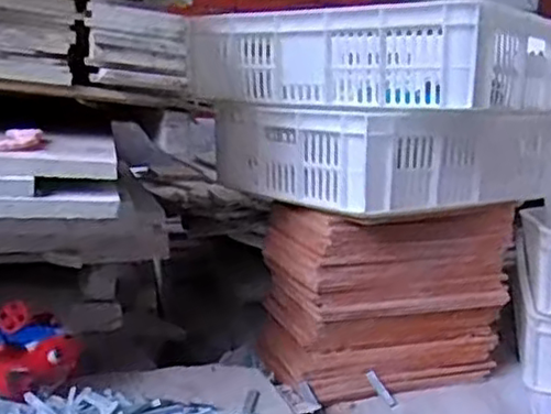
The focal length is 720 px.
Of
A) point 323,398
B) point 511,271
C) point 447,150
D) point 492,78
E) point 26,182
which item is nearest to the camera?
point 26,182

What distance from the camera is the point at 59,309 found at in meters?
1.180

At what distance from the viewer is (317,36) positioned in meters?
1.013

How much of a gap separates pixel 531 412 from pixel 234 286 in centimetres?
75.2

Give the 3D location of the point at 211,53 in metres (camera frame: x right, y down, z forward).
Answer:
(-0.099, -0.243, 1.160)

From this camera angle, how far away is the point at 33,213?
822 mm

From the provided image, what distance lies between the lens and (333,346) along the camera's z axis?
1.128 meters

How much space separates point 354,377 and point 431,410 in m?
0.140

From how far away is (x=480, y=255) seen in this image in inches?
45.01

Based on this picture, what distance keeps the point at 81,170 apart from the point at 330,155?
339mm

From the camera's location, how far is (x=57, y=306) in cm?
118.0

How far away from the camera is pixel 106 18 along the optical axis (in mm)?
902

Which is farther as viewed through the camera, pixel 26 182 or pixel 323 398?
pixel 323 398

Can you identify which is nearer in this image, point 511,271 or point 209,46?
point 209,46

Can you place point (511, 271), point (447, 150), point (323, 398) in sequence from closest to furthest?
point (447, 150) < point (323, 398) < point (511, 271)

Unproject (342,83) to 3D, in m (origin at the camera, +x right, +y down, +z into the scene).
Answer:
(0.096, -0.175, 1.015)

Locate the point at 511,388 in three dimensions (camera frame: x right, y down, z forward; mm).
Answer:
(420, 322, 1230)

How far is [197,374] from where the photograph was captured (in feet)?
3.810

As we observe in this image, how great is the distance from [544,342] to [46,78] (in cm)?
88.0

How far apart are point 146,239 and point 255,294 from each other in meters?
0.398

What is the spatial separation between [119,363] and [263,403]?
0.312m

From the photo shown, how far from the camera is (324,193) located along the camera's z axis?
104.2 centimetres
